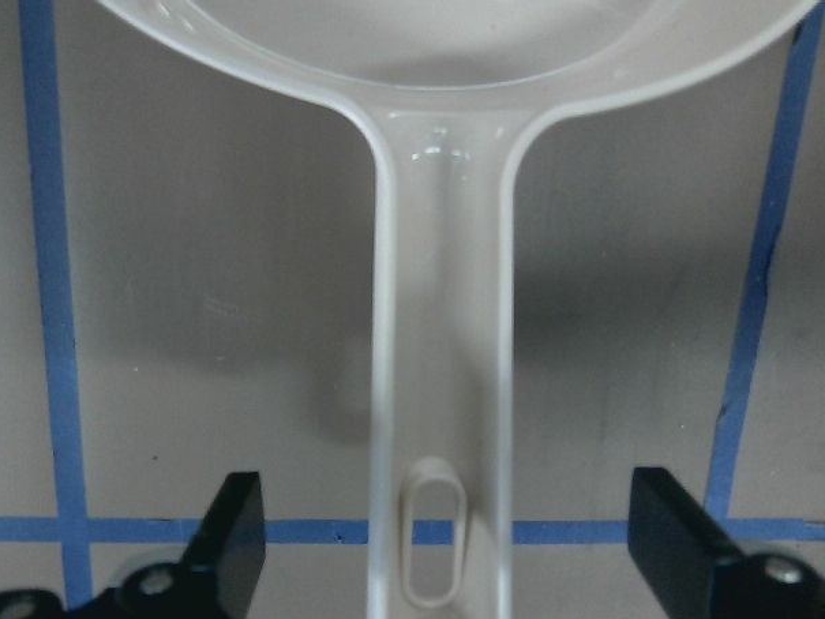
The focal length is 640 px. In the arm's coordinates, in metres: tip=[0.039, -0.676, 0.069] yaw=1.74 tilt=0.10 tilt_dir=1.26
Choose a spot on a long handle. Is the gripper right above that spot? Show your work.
Long handle: pixel (441, 409)
Where the gripper would land: (430, 425)
Offset right in the picture ≈ 0.004 m
Offset up in the picture ≈ 0.004 m
Picture right, in the arm's axes = (cos(yaw), sin(yaw)) = (cos(1.74), sin(1.74)) = (-0.168, 0.986)
Picture up, in the arm's axes = (-sin(yaw), cos(yaw)) = (-0.986, -0.168)
Move = offset right × picture right + offset up × picture up = 0.004 × (-0.168, 0.986) + 0.004 × (-0.986, -0.168) = (-0.005, 0.003) m
New position = tip + move = (0.039, -0.676) + (-0.005, 0.003) = (0.034, -0.673) m
Length of the move = √((-0.005)² + 0.003²) = 0.006 m
Lined up (within 0.02 m)? 0.006 < 0.02, so yes
